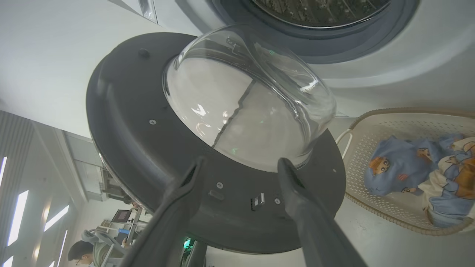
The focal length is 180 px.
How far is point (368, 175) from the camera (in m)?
0.467
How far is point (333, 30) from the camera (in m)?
0.406
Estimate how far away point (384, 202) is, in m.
0.475
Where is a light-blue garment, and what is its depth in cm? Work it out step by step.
Pixel: (409, 169)
Opposite edges: (387, 193), (411, 143)
Apparent size = sqrt((411 - 387)^2 + (193 - 143)^2) = 55 px
Real size: about 13.4 cm
Distance = focal length * real size / apparent size = 180 * 13.4 / 55 = 43.9 cm
